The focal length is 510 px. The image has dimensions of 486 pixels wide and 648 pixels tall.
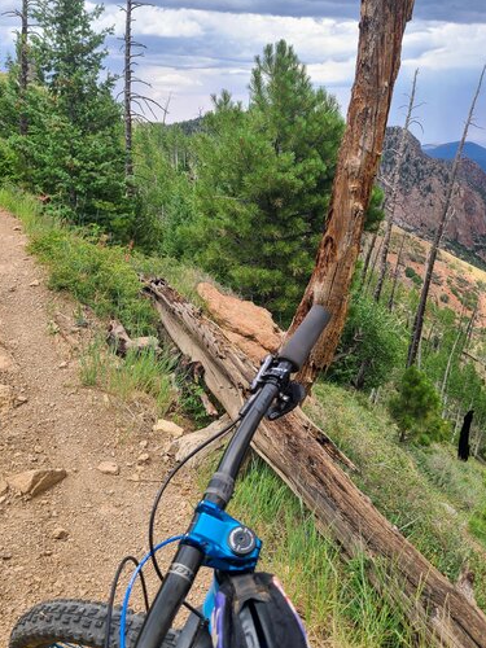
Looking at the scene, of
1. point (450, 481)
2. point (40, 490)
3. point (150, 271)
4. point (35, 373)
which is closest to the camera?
point (40, 490)

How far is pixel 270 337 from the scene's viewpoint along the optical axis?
9943mm

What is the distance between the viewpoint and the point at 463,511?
41.8 ft

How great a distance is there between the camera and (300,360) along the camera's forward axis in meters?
1.55

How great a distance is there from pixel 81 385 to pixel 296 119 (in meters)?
11.5

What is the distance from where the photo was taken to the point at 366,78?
4.88 m

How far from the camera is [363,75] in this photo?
16.0 ft

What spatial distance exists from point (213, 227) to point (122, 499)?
12.5 m

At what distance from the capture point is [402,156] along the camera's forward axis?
2783 cm

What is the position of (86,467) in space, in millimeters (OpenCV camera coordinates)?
(-1399, 1277, 4582)

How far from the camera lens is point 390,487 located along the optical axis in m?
5.90

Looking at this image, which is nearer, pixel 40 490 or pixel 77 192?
pixel 40 490

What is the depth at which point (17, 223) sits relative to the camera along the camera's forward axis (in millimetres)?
10407

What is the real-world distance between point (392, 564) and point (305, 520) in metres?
0.73

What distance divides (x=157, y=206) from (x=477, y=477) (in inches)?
871

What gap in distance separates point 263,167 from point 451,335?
169 feet

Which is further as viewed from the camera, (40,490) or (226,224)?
(226,224)

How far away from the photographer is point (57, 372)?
222 inches

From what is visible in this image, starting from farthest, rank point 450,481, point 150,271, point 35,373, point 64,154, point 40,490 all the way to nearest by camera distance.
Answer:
point 450,481 → point 64,154 → point 150,271 → point 35,373 → point 40,490

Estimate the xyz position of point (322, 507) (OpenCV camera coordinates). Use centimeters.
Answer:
(58, 136, 381)

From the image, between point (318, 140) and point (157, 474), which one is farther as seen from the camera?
point (318, 140)

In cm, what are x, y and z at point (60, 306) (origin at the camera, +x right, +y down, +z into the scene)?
(-245, -24, 686)

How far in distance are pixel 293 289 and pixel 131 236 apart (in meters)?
5.50
